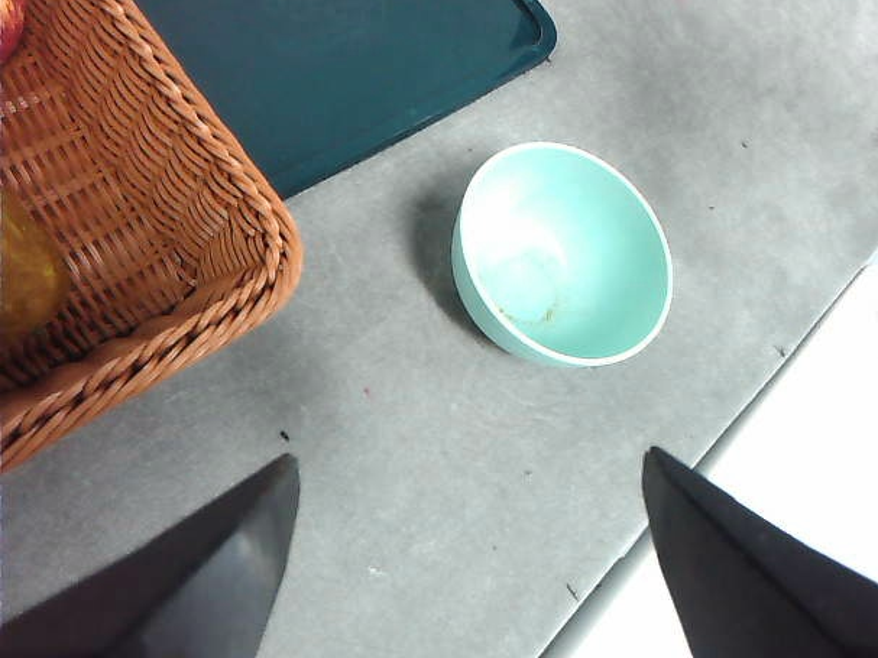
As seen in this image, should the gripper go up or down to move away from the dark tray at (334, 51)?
down

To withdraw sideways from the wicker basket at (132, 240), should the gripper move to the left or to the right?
right

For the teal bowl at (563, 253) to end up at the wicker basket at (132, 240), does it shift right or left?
left

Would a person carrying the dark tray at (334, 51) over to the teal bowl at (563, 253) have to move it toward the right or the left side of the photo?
right

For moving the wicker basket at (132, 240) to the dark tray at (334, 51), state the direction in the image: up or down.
up

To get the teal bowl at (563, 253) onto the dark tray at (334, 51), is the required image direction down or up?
up

